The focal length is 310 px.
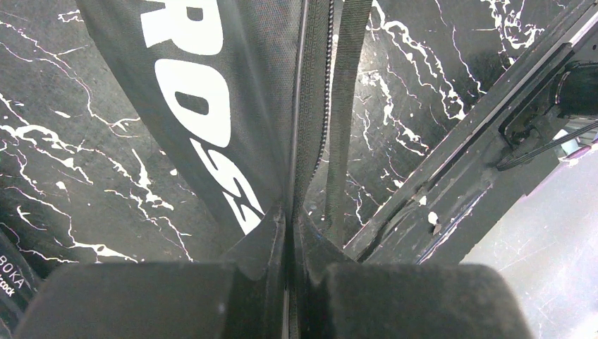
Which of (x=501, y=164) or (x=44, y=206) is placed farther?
(x=501, y=164)

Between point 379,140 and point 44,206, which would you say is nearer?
point 44,206

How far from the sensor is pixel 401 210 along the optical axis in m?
0.36

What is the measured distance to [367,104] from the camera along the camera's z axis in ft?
1.02

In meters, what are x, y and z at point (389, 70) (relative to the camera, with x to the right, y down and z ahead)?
(0.097, -0.103, 0.307)

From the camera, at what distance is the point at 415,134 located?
33.6 centimetres

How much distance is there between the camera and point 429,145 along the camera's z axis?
1.133 ft

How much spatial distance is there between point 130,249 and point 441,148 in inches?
13.59

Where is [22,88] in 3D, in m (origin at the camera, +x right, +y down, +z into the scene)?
(-0.206, -0.064, 0.230)

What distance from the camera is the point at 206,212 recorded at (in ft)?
0.97

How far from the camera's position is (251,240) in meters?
0.09

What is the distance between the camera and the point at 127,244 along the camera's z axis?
0.28m

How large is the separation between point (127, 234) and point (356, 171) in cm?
23.3

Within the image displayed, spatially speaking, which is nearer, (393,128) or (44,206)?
(44,206)

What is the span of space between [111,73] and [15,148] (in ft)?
0.32

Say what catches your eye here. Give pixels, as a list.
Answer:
- white lettering [204,112]

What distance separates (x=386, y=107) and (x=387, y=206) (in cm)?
11.3

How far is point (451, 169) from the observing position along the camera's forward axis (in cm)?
36.6
